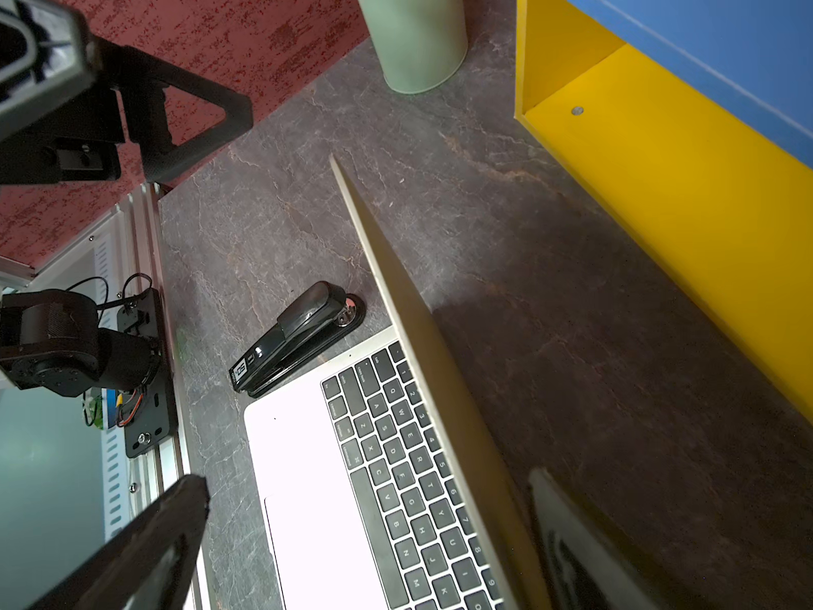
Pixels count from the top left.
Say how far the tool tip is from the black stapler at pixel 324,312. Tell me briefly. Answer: The black stapler at pixel 324,312 is 22.1 cm away.
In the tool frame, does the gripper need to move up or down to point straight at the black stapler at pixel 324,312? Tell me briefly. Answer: Move down.
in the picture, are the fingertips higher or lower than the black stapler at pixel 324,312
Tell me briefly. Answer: In the picture, the fingertips appear lower than the black stapler at pixel 324,312.
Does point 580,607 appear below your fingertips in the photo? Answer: Yes.
